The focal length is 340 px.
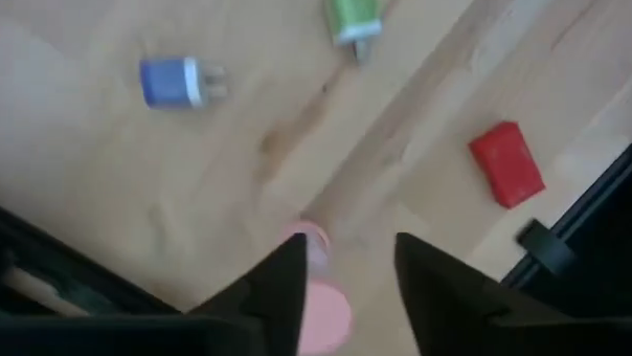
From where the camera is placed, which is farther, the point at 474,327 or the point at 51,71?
the point at 51,71

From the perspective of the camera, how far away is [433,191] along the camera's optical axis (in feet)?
0.871

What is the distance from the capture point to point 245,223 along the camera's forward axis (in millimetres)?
261

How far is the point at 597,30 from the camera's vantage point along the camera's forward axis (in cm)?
24.5

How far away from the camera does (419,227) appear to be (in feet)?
0.893

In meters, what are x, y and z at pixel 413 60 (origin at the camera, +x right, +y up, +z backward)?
(0.069, 0.083, -0.240)

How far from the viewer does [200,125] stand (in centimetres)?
24.0

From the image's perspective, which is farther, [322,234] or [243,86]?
[322,234]

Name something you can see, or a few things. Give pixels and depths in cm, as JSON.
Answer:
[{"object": "blue-and-white plug", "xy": [174, 81], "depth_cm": 20.4}, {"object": "small pink plastic hourglass", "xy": [317, 299], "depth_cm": 16.8}]

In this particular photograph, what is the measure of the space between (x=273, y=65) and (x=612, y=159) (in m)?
0.279

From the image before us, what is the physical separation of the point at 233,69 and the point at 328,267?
0.541ft

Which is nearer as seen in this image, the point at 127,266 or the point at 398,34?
the point at 398,34

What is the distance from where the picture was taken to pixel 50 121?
232 mm

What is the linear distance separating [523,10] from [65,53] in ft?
1.028

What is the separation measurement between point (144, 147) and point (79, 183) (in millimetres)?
56

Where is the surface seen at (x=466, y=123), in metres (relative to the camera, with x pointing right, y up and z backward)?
(0.113, 0.041, -0.254)

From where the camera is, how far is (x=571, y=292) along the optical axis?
0.296m

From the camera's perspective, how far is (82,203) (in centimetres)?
24.8
